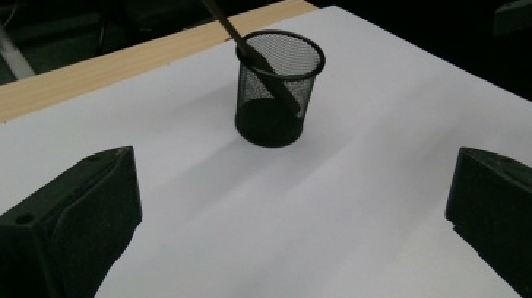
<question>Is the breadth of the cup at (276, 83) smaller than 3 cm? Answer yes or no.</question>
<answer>No.</answer>
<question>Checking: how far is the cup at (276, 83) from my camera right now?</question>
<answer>29.6 cm.</answer>
